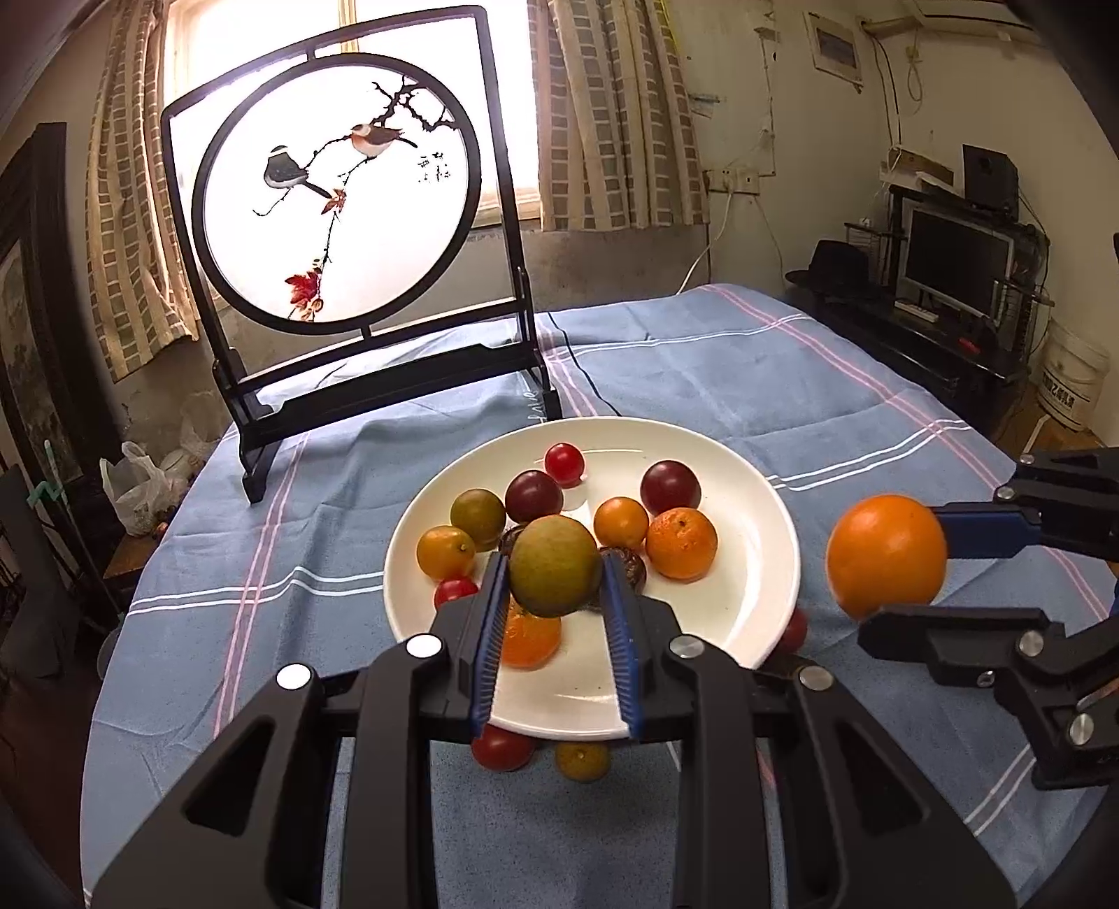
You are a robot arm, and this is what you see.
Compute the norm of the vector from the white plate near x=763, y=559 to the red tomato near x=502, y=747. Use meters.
Estimated: 0.183 metres.
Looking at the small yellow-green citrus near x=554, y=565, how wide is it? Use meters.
roughly 0.024 metres
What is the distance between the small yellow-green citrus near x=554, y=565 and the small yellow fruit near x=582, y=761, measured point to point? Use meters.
Approximately 0.119 metres.
